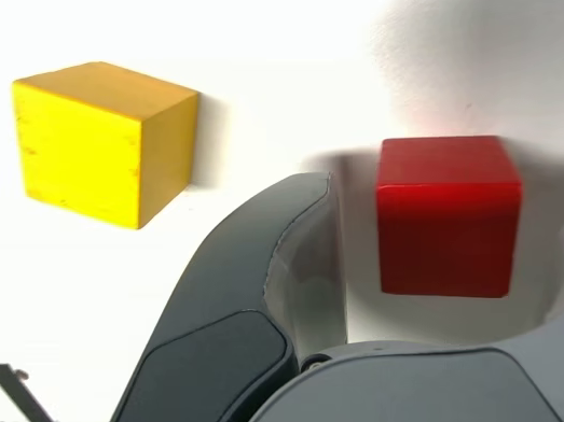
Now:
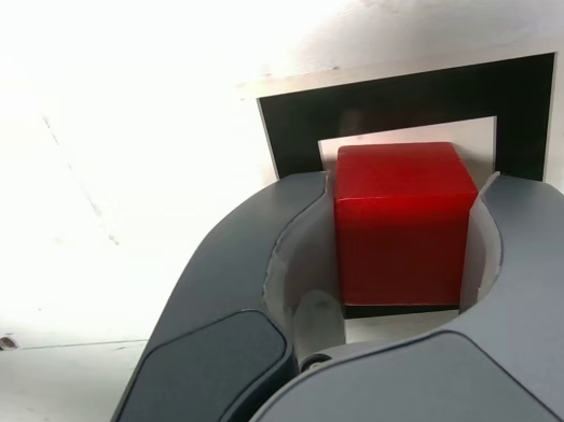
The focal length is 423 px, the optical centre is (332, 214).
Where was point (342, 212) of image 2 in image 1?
moved
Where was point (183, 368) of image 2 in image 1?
on the gripper
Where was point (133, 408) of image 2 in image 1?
on the gripper
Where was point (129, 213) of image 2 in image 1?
out of view
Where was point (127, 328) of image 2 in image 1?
out of view
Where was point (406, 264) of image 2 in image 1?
moved
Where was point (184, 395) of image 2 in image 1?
on the gripper
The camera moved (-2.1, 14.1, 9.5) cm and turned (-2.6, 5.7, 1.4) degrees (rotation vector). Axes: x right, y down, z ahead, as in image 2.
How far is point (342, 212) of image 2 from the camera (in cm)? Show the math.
Match in image 1: it moved, so can't triangulate
Estimated depth ~ 11.2 cm
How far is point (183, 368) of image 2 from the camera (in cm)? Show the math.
Match in image 1: it moves with the camera, so can't triangulate
Estimated depth ~ 6.7 cm
